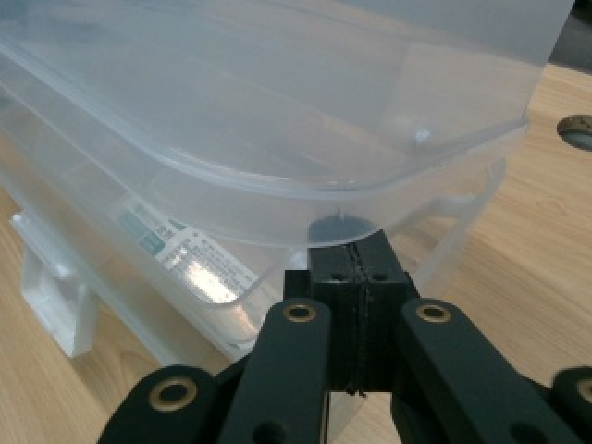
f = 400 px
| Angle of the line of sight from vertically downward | 39 deg |
